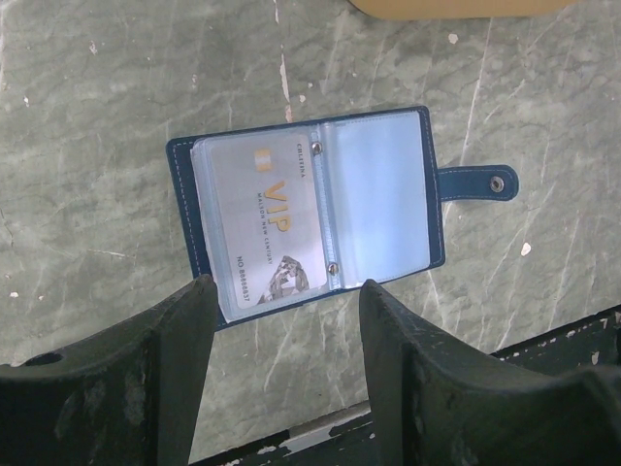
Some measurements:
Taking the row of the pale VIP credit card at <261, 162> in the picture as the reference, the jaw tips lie below it.
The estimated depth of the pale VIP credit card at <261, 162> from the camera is 9 inches.
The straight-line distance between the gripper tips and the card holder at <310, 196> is 4 inches.
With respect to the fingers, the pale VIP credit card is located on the left.
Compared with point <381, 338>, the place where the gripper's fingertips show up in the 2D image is higher.
